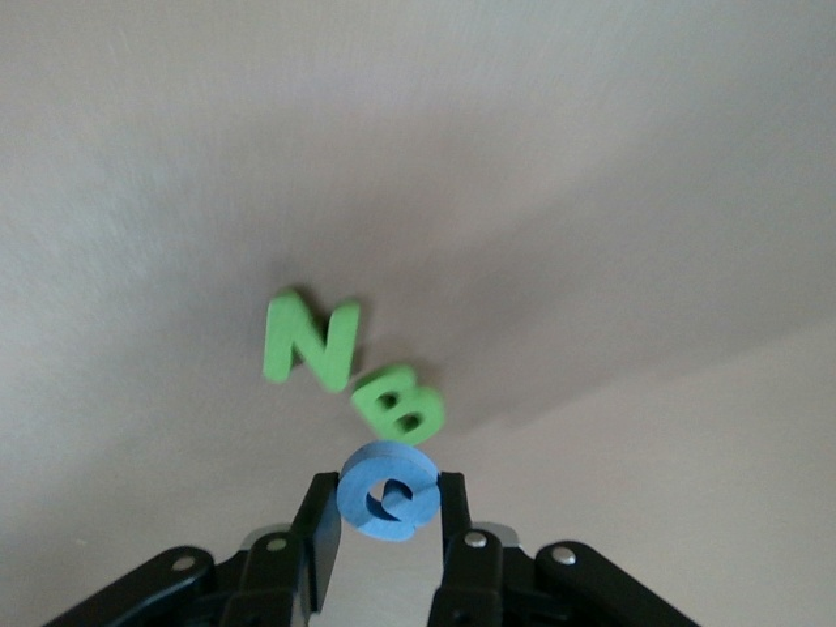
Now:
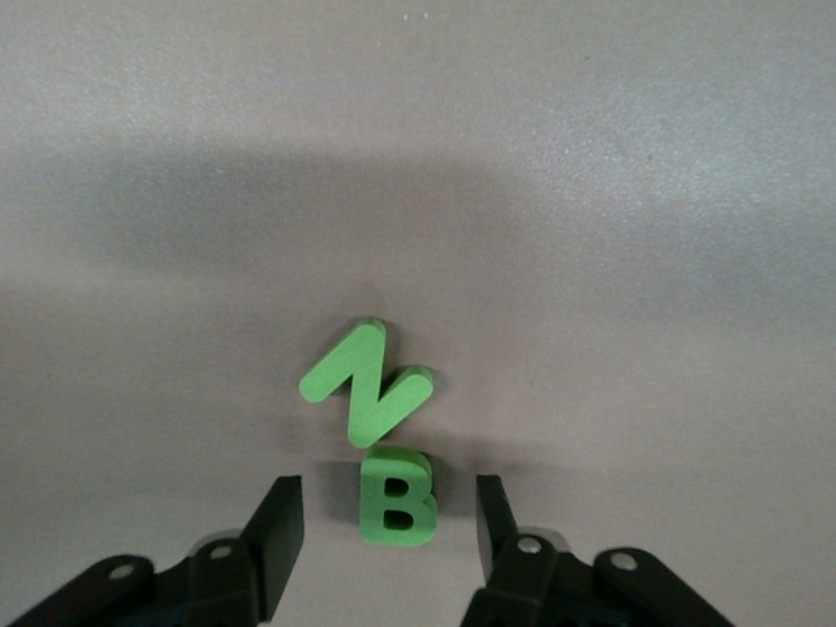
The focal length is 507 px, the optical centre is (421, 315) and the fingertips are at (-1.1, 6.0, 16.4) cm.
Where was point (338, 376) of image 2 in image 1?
[285, 349]
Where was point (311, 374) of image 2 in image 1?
[266, 360]
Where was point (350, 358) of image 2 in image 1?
[282, 331]
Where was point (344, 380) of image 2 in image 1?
[291, 350]
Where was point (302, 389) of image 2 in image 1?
[269, 376]
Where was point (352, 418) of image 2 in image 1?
[317, 373]
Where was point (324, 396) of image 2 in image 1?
[287, 372]
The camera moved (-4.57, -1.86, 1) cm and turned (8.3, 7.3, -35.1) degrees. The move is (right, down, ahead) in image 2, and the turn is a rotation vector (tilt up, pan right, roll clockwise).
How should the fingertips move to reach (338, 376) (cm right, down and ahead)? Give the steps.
In image 1: (285, 349)
Lens distortion: small
Without the rotation = (285, 349) rotated by (-8.3, -7.3, 35.1) degrees = (199, 313)
Disparity in x = 199 − 338 = -139 px
Pixels from centre = 199 − 421 = -222 px
Depth = (focal length × move right − pixels from centre × move ahead) / disparity = (507 × (-4.57) − (-222) × 1) / (-139) = (-2316.99 − (-222)) / (-139) = -2094.99 / (-139) = 15.1 cm
Right of the camera = (x − centre x) × depth / focal length = (338 − 421) × 15.1 / 507 = -2.5 cm
Down from the camera = (y − centre y) × depth / focal length = (376 − 315) × 15.1 / 507 = 1.8 cm
Offset = (right, down, depth) − fingertips = (-2.5, 1.8, 15.1) − (-1.1, 6.0, 16.4) = (-1.4, -4.2, -1.3) cm
Between the fingers? no
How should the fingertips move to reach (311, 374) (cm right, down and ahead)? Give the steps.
In image 1: (266, 360)
Lens distortion: small
Without the rotation = (266, 360) rotated by (-8.3, -7.3, 35.1) degrees = (174, 311)
Disparity in x = 174 − 311 = -137 px
Pixels from centre = 174 − 421 = -247 px
Depth = (focal length × move right − pixels from centre × move ahead) / disparity = (507 × (-4.57) − (-247) × 1) / (-137) = (-2316.99 − (-247)) / (-137) = -2069.99 / (-137) = 15.1 cm
Right of the camera = (x − centre x) × depth / focal length = (311 − 421) × 15.1 / 507 = -3.3 cm
Down from the camera = (y − centre y) × depth / focal length = (374 − 315) × 15.1 / 507 = 1.8 cm
Offset = (right, down, depth) − fingertips = (-3.3, 1.8, 15.1) − (-1.1, 6.0, 16.4) = (-2.2, -4.2, -1.3) cm
Between the fingers? no
